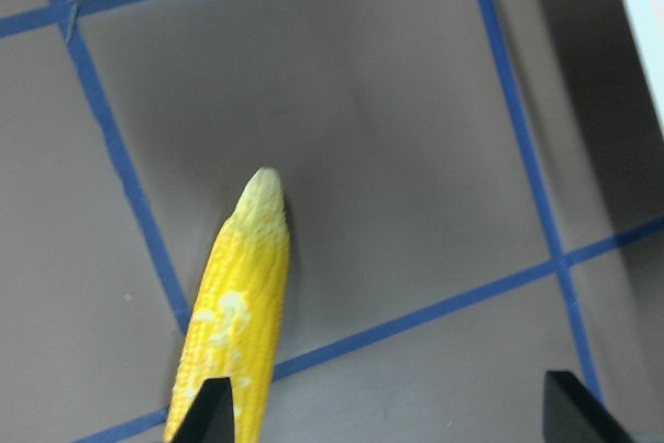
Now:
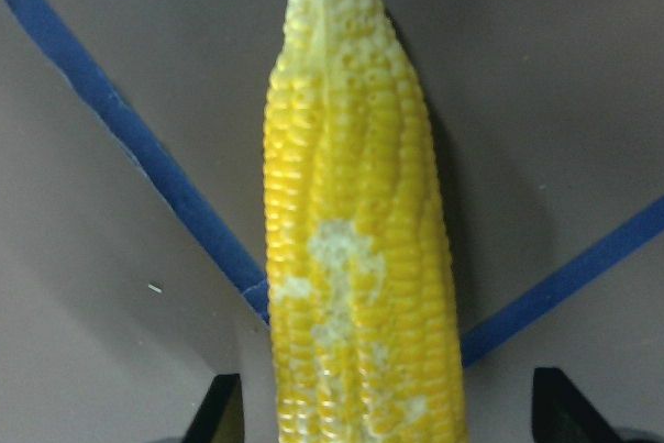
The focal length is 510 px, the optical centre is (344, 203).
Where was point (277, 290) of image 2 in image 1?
[199, 316]
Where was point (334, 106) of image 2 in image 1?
[249, 247]
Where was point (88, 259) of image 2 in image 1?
[100, 275]
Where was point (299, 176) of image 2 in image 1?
[224, 270]
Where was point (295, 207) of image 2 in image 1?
[219, 282]
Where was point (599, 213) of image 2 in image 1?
[359, 319]
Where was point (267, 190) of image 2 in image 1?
[207, 272]
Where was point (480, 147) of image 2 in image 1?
[313, 273]
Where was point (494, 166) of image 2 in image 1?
[316, 284]
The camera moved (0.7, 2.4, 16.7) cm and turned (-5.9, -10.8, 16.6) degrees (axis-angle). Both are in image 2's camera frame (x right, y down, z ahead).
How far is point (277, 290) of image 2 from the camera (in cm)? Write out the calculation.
Match in image 1: (199, 316)
Lens distortion: small
With the camera's turn undone = (199, 316) rotated by (5.9, 10.8, -16.6) degrees = (328, 281)
Parallax in x = 328 - 277 = 51 px
Pixels from centre = 328 - 344 = -16 px
Depth = (focal length · move right - pixels from centre · move ahead) / parallax = (510 · 0.7 - (-16) · 16.7) / 51 = (357 - (-267.2)) / 51 = 624.2 / 51 = 12.2 cm
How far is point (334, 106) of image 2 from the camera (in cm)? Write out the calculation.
Match in image 1: (249, 247)
Lens distortion: small
With the camera's turn undone = (249, 247) rotated by (5.9, 10.8, -16.6) degrees = (354, 206)
Parallax in y = 206 - 106 = 100 px
Pixels from centre = 206 - 203 = 3 px
Depth = (focal length · move down - pixels from centre · move ahead) / parallax = (510 · 2.4 - 3 · 16.7) / 100 = (1224 - 50.1) / 100 = 1173.9 / 100 = 11.7 cm
